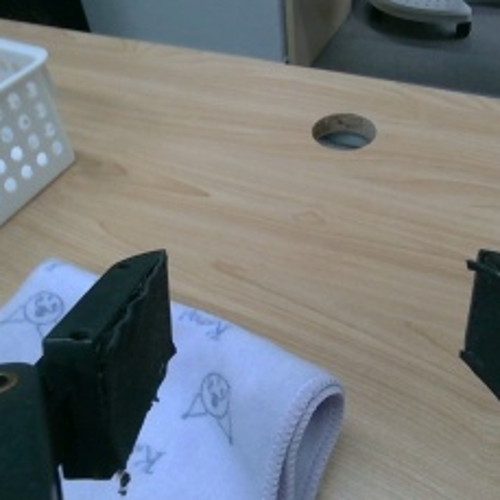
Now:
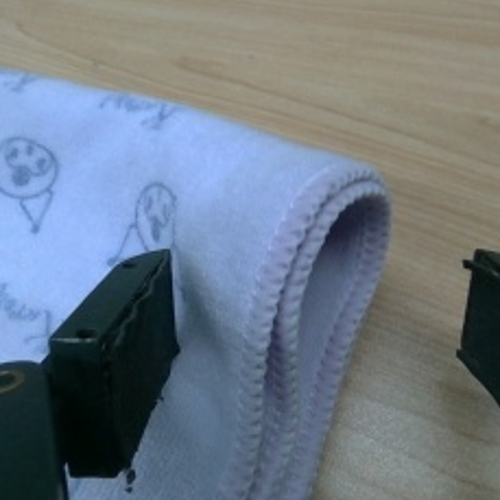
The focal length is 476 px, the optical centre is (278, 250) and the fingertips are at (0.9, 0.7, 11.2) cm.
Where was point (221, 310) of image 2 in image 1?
[255, 453]
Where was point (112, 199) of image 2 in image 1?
[186, 377]
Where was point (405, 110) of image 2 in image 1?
[360, 312]
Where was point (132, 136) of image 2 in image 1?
[199, 341]
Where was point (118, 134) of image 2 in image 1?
[191, 337]
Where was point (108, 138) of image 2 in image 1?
[184, 338]
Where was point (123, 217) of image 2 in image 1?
[192, 388]
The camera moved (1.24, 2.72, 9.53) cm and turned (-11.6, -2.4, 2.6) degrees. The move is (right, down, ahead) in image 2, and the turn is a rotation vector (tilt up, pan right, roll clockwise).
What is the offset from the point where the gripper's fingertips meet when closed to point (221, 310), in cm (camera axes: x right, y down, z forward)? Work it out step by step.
In image 1: (255, 453)
Lens distortion: small
With the camera's turn undone = (255, 453) rotated by (11.6, 2.4, -2.6) degrees = (282, 347)
Shift in x = 282 - 221 = 61 px
Pixels from centre = 282 - 278 = 4 px
Depth = (focal length * move right - pixels from centre * move ahead) / shift = (476 * 1.24 - 4 * 9.53) / 61 = (590.24 - 38.12) / 61 = 552.12 / 61 = 9.1 cm
Right of the camera = (x - centre x) * depth / focal length = (221 - 278) * 9.1 / 476 = -1.1 cm
Down from the camera = (y - centre y) * depth / focal length = (310 - 250) * 9.1 / 476 = 1.1 cm
From the fingertips = (right, down, depth) - fingertips = (-1.1, 1.1, 9.1) - (0.9, 0.7, 11.2) = (-2.0, 0.4, -2.1) cm
Between the fingers? yes
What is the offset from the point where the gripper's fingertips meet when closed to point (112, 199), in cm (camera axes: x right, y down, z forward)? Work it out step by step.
In image 1: (186, 377)
Lens distortion: small
With the camera's turn undone = (186, 377) rotated by (11.6, 2.4, -2.6) degrees = (213, 281)
Shift in x = 213 - 112 = 101 px
Pixels from centre = 213 - 278 = -65 px
Depth = (focal length * move right - pixels from centre * move ahead) / shift = (476 * 1.24 - (-65) * 9.53) / 101 = (590.24 - (-619.45)) / 101 = 1209.69 / 101 = 12.0 cm
Right of the camera = (x - centre x) * depth / focal length = (112 - 278) * 12.0 / 476 = -4.2 cm
Down from the camera = (y - centre y) * depth / focal length = (199 - 250) * 12.0 / 476 = -1.3 cm
From the fingertips = (right, down, depth) - fingertips = (-4.2, -1.3, 12.0) - (0.9, 0.7, 11.2) = (-5.1, -2.0, 0.8) cm
Between the fingers? no
